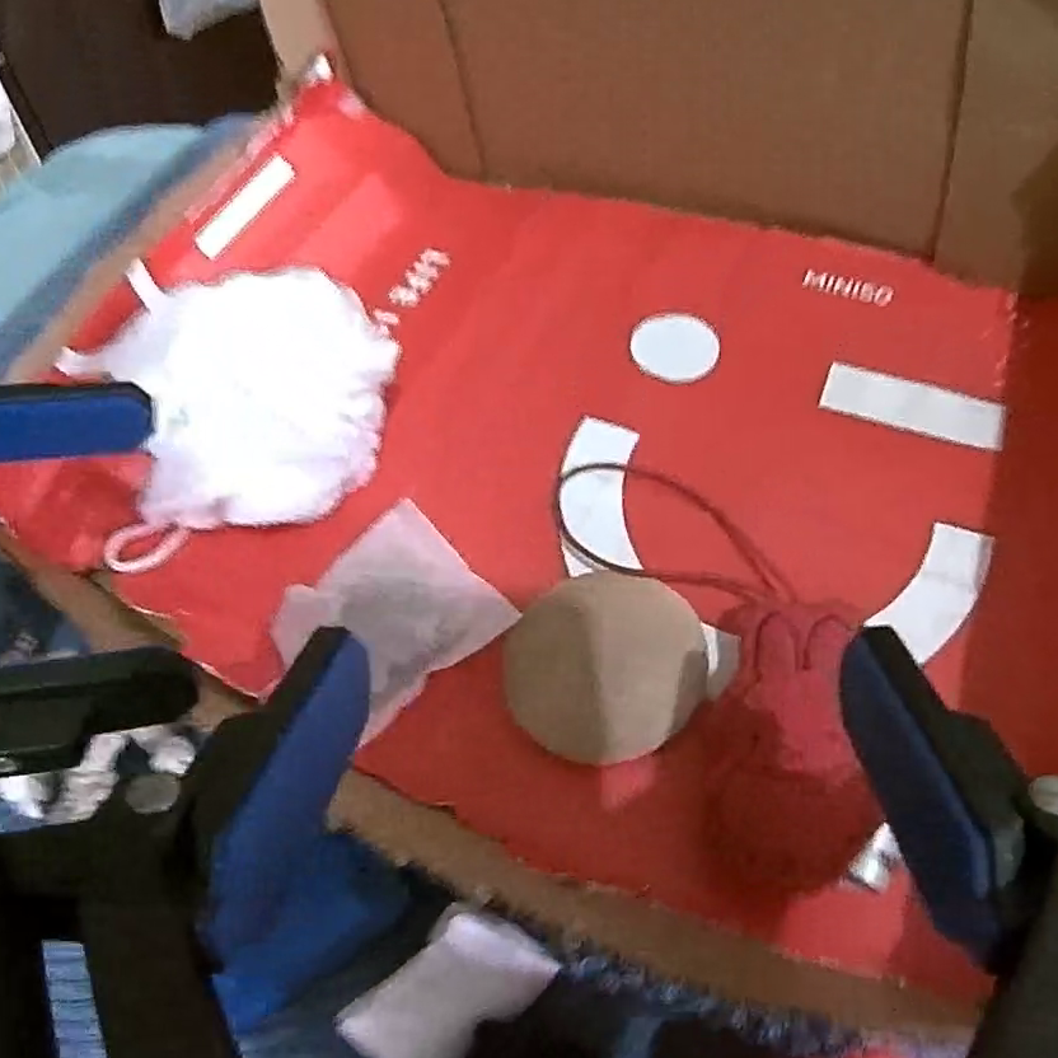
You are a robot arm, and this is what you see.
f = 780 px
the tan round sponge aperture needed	53 mm
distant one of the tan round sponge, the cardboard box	the cardboard box
